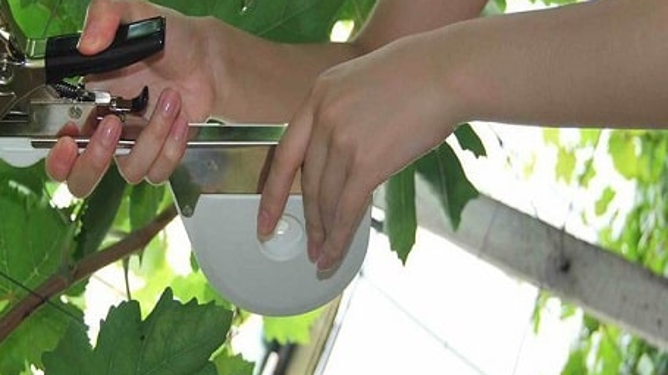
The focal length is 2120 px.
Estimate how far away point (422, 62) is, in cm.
109.4
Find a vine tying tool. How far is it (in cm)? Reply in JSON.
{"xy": [59, 103], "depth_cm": 109.6}
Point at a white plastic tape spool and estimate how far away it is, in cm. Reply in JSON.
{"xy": [269, 259], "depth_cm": 116.5}
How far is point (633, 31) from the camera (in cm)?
104.4
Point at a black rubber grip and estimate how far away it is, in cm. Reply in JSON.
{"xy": [110, 56], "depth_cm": 108.3}
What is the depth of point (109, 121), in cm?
112.2
